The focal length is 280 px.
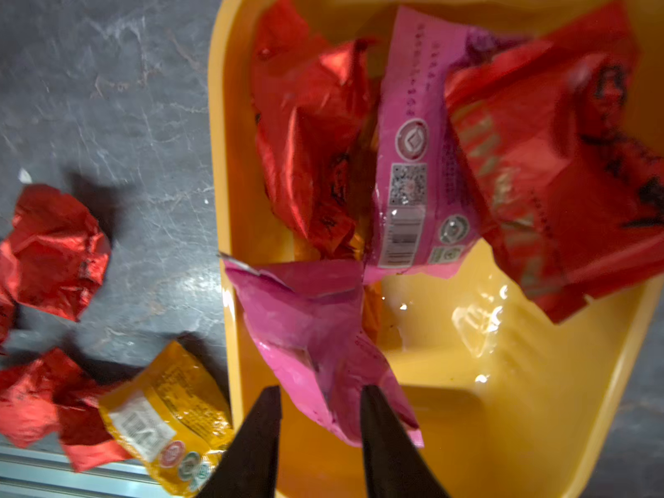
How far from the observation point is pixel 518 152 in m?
0.097

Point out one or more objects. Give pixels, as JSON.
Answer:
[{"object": "crinkled magenta-pink foil tea bag", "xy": [311, 327]}]

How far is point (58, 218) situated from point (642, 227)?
0.868 ft

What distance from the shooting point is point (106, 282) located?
0.195 metres

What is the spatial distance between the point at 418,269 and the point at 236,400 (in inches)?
4.34

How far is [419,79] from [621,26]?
0.198ft

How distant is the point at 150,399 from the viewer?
17.3 centimetres

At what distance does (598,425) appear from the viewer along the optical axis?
0.125 meters

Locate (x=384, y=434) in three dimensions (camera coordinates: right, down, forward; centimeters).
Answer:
(1.3, 4.5, 7.4)

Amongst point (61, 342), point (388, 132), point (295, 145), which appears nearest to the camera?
point (295, 145)

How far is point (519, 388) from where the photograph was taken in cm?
16.7

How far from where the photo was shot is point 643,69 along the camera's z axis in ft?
0.347

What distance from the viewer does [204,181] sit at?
17.3cm

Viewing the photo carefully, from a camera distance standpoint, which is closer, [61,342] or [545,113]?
[545,113]

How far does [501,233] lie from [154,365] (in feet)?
0.718

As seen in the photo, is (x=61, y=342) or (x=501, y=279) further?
(x=61, y=342)

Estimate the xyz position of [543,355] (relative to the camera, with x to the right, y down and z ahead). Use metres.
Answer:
(0.109, 0.051, 0.151)

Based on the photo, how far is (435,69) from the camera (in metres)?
0.106
